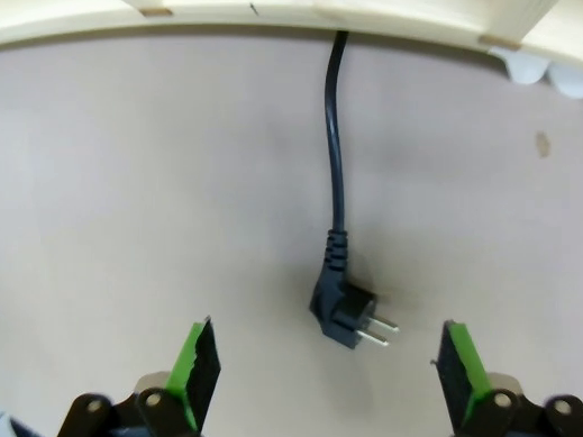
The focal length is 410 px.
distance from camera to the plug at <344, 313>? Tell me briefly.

The z-distance from the camera to the plug at <344, 313> is 8.6 inches.

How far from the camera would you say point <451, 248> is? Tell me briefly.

Measured from the camera, point <451, 248> is 9.3 inches away.

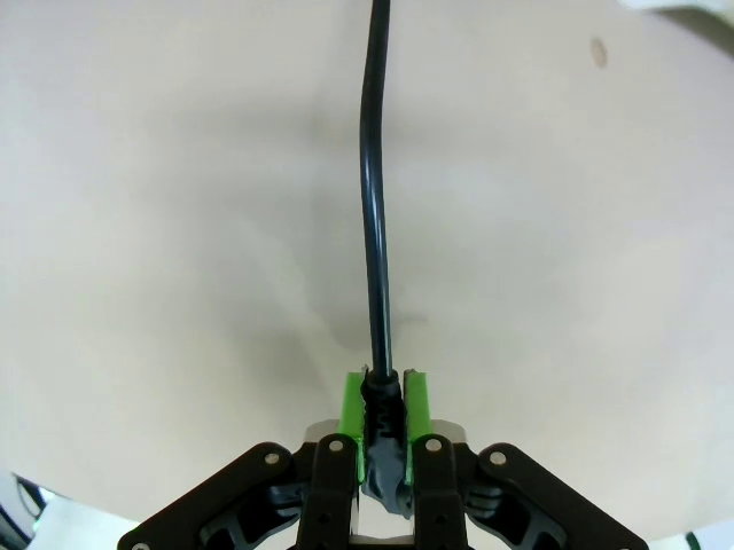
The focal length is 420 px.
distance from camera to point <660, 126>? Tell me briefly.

The z-distance from the camera to point <660, 126> is 6.8 inches.

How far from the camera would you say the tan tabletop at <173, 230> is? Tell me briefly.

Measured from the camera, the tan tabletop at <173, 230> is 7.4 inches away.

